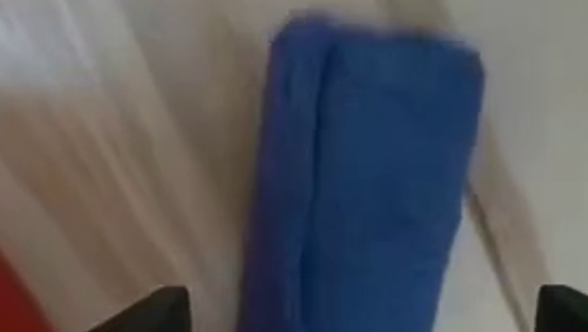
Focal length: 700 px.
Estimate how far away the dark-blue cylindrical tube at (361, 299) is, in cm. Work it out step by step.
Actual span ~ 3.9 cm
Endpoints: (242, 285), (435, 309)
Span in pixels = sqrt((435 - 242)**2 + (309 - 285)**2) = 194 px
Depth = focal length * actual span / span in pixels = 700 * 3.9 / 194 = 14.1 cm
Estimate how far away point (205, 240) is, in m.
0.162
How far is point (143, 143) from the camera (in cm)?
15.5
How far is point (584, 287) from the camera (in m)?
0.173
